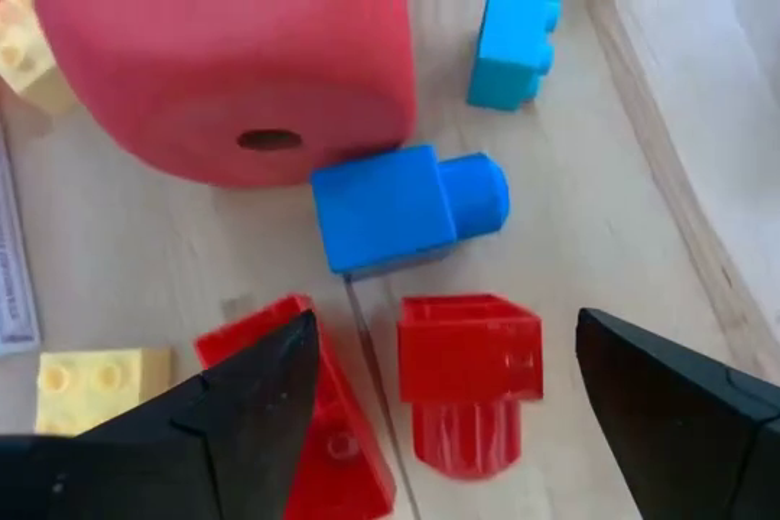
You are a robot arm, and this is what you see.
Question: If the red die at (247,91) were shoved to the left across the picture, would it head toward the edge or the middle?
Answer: the edge

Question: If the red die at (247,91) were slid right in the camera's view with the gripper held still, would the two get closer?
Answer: yes

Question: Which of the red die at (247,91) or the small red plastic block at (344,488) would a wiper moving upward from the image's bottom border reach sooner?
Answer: the small red plastic block

